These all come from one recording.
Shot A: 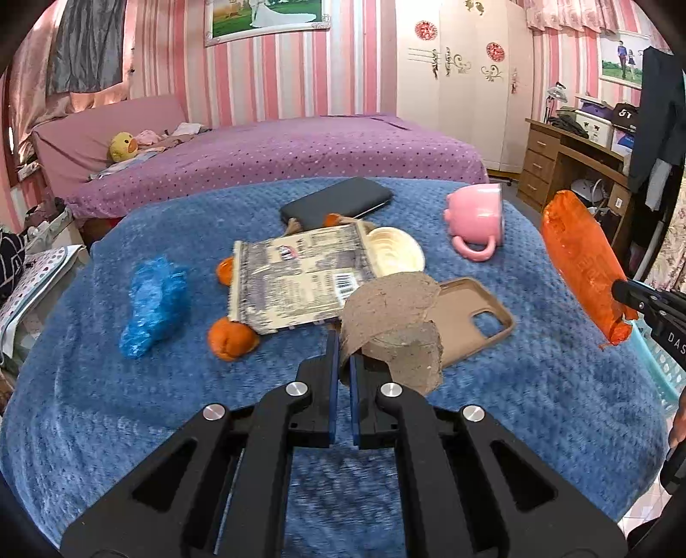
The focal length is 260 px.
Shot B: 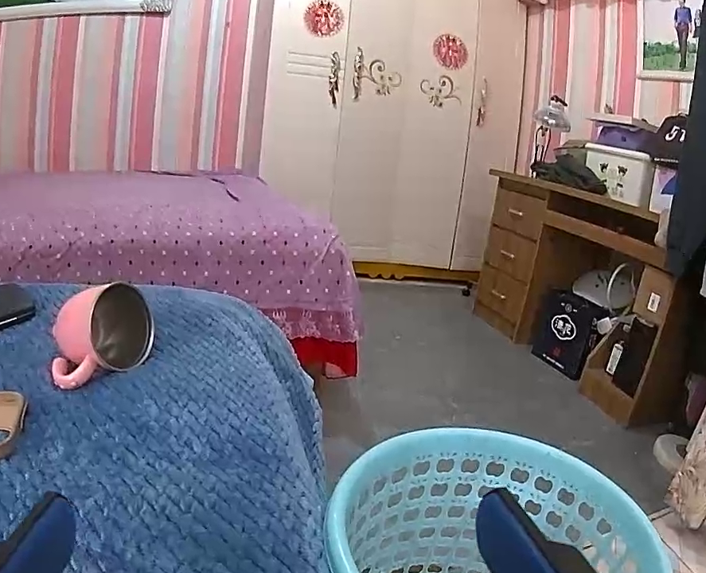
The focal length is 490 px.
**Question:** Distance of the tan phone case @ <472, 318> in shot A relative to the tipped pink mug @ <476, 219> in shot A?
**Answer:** 12.6 centimeters

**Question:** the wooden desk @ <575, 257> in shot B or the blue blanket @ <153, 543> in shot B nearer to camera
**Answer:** the blue blanket

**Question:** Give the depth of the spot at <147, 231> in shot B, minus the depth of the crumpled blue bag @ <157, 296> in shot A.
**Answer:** 90.2 centimeters

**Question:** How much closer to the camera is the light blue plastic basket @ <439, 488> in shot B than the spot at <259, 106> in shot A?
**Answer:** 194.4 centimeters

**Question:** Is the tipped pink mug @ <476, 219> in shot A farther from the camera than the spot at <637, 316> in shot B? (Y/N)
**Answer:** N

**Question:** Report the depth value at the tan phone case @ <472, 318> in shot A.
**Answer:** 20.9 centimeters

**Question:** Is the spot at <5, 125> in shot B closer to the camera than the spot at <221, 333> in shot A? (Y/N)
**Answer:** N

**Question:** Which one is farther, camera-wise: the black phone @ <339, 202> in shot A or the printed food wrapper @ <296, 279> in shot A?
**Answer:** the black phone

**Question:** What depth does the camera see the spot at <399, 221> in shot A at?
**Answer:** 34.6 centimeters

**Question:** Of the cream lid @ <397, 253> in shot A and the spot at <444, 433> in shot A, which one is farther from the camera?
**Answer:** the cream lid @ <397, 253> in shot A

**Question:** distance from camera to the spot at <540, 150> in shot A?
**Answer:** 153.1 centimeters

